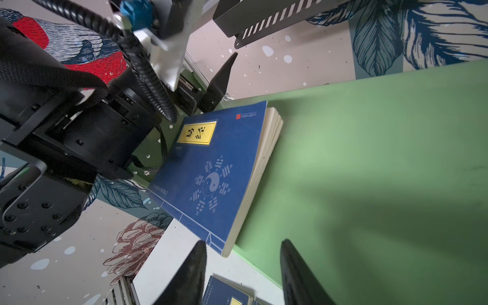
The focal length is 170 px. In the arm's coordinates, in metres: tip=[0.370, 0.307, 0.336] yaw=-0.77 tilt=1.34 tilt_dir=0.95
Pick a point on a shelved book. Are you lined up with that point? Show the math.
Shelved book: pixel (204, 184)
Going straight down, the gripper lands at: (275, 269)
Gap right in the image ≈ -0.060 m
Gap up in the image ≈ 0.077 m
Image right, in the arm's axes = (cos(yaw), sin(yaw)) = (cos(-0.77), sin(-0.77)) = (0.718, -0.696)
Image up, in the arm's axes = (-sin(yaw), cos(yaw)) = (0.696, 0.718)
Move = gap right * image right + gap up * image up = -0.060 * (0.718, -0.696) + 0.077 * (0.696, 0.718) = (0.011, 0.097) m
New position = tip + move = (0.370, 0.307) + (0.011, 0.097) = (0.381, 0.404) m
Length of the move = sqrt(0.011^2 + 0.097^2) = 0.098 m
Lined up (within 0.02 m)? 0.098 >= 0.02, so no
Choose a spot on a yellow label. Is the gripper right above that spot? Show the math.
Yellow label: pixel (197, 134)
Going straight down, the gripper lands at: (275, 269)
Gap right in the image ≈ -0.077 m
Gap up in the image ≈ 0.157 m
Image right, in the arm's axes = (cos(yaw), sin(yaw)) = (cos(-0.77), sin(-0.77)) = (0.718, -0.696)
Image up, in the arm's axes = (-sin(yaw), cos(yaw)) = (0.696, 0.718)
Move = gap right * image right + gap up * image up = -0.077 * (0.718, -0.696) + 0.157 * (0.696, 0.718) = (0.054, 0.166) m
New position = tip + move = (0.370, 0.307) + (0.054, 0.166) = (0.424, 0.473) m
Length of the move = sqrt(0.054^2 + 0.166^2) = 0.175 m
Lined up (within 0.02 m)? 0.175 >= 0.02, so no
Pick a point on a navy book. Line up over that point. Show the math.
Navy book: pixel (221, 293)
Going straight down, the gripper lands at: (275, 269)
Gap right in the image ≈ -0.244 m
Gap up in the image ≈ 0.046 m (as if seen from straight overhead; perspective puts the point's pixel below the landing spot)
Image right, in the arm's axes = (cos(yaw), sin(yaw)) = (cos(-0.77), sin(-0.77)) = (0.718, -0.696)
Image up, in the arm's axes = (-sin(yaw), cos(yaw)) = (0.696, 0.718)
Move = gap right * image right + gap up * image up = -0.244 * (0.718, -0.696) + 0.046 * (0.696, 0.718) = (-0.143, 0.203) m
New position = tip + move = (0.370, 0.307) + (-0.143, 0.203) = (0.227, 0.510) m
Length of the move = sqrt((-0.143)^2 + 0.203^2) = 0.248 m
Lined up already (within 0.02 m)? 0.248 >= 0.02, so no
